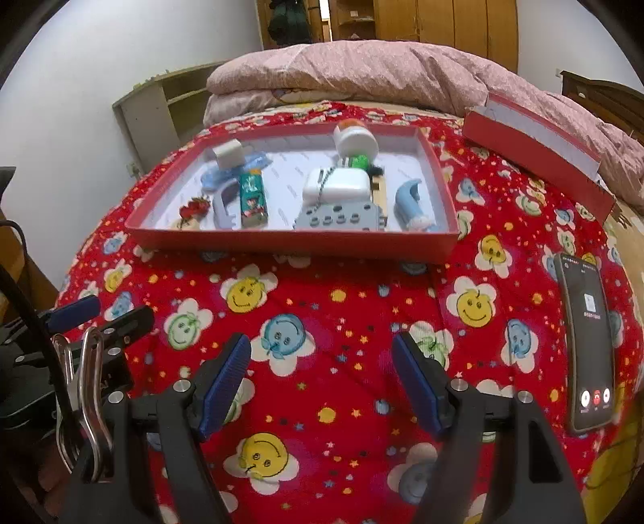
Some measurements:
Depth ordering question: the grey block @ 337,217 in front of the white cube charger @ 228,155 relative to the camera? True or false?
true

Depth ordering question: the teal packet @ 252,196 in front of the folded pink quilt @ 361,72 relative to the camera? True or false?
true

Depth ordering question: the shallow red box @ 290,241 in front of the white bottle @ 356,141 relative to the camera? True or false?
true

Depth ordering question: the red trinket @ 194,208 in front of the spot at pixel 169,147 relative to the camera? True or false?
true

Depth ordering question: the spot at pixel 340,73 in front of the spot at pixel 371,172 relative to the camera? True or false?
false

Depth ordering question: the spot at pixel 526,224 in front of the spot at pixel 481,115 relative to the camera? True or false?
true

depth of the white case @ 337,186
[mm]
186 millimetres

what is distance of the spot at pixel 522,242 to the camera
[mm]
164 millimetres

